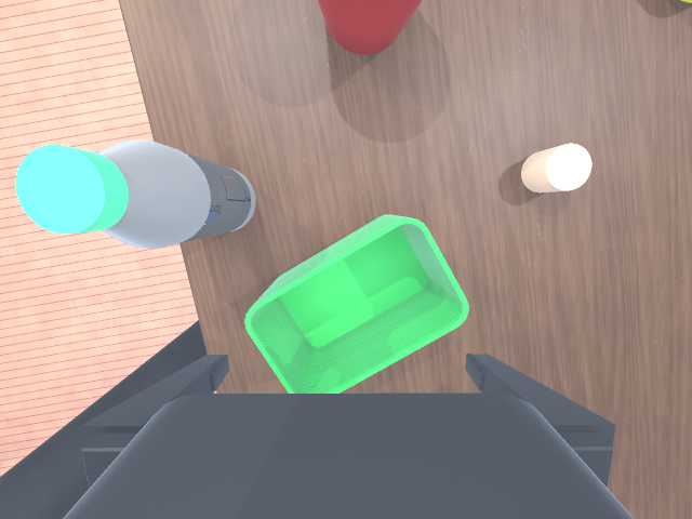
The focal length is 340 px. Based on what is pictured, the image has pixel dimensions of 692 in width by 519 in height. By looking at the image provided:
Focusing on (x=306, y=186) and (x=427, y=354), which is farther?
(x=427, y=354)

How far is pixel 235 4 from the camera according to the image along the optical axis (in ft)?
0.829

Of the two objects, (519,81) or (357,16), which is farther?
(519,81)

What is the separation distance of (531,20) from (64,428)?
0.715 m

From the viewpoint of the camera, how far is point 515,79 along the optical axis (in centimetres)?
26.4

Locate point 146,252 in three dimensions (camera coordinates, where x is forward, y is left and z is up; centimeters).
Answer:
(116.5, 69.1, 2.4)

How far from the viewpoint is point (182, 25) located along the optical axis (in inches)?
10.01

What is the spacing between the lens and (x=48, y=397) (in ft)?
4.074

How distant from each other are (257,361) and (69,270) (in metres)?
1.245

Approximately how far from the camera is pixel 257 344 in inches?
8.00

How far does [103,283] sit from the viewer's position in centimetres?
118.0

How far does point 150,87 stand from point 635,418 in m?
0.506

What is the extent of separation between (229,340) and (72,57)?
1.299 metres

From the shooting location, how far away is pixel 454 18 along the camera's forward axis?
0.256 metres

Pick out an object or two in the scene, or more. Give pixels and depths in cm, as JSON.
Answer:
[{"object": "cylinder", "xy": [557, 169], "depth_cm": 23.9}, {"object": "bin", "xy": [357, 307], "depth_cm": 28.7}, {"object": "bottle", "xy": [133, 193], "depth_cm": 13.3}]

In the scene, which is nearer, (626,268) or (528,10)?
(528,10)

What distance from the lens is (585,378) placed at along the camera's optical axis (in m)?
0.303

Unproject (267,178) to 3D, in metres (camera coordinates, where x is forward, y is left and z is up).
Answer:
(0.273, 0.064, 0.065)
